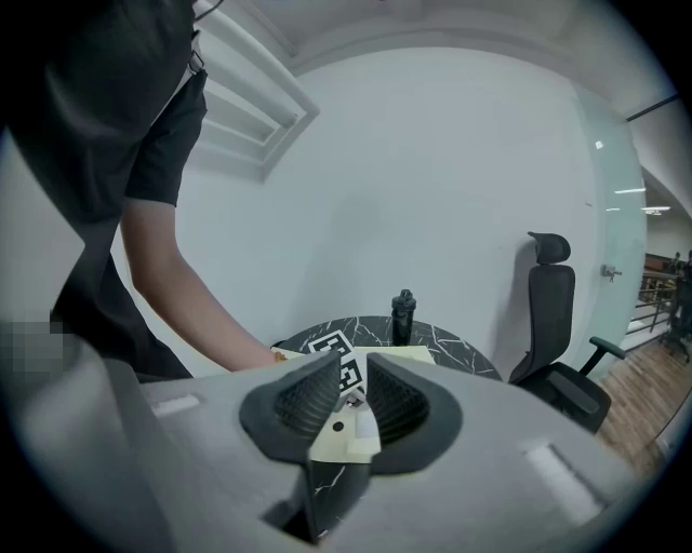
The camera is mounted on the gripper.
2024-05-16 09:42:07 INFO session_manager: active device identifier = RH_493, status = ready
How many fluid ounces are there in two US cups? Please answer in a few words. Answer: 16 US fluid ounces
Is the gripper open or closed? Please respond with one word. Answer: Open
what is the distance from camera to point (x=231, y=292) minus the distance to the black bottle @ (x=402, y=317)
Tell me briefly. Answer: Taking the black bottle @ (x=402, y=317) as the reference, point (x=231, y=292) is farther away by 42.2 centimeters.
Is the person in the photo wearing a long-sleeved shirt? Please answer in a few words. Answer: No, the sleeves are short.
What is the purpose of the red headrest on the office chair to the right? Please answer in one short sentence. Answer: The headrest on the office chair is black rather than red.
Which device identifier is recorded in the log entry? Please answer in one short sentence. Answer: The recorded device identifier is RH_493.
